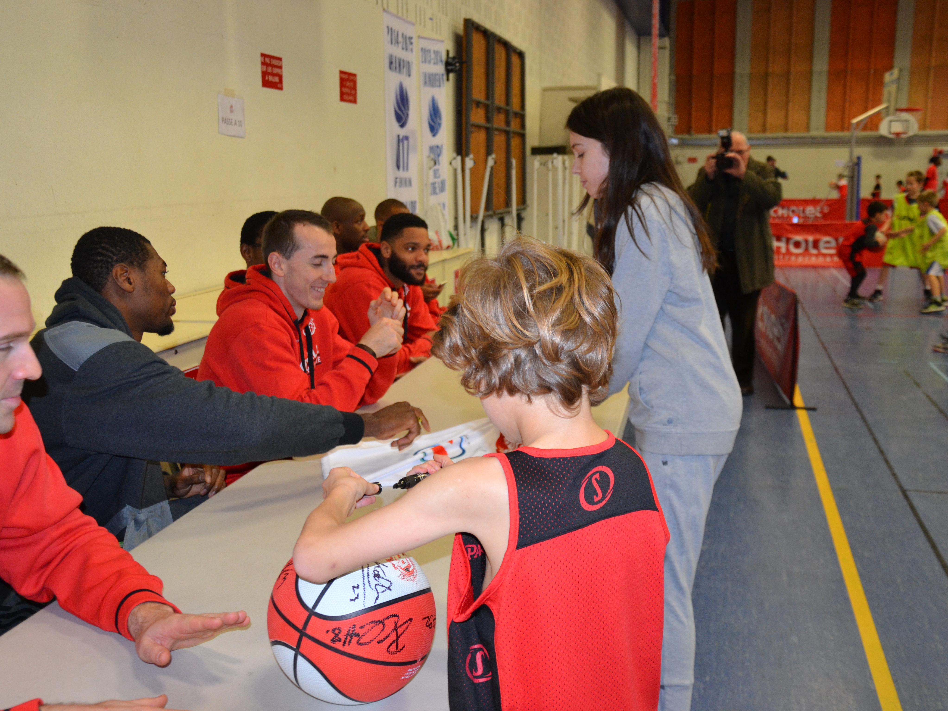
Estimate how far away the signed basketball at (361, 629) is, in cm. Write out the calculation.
Endpoints: (267, 628), (435, 628)
Real size ≈ 25.7 cm
Apparent size = 435 - 267 = 168 px
Focal length ≈ 740 px
Depth = focal length × real size / apparent size = 740 × 25.7 / 168 = 113.2 cm
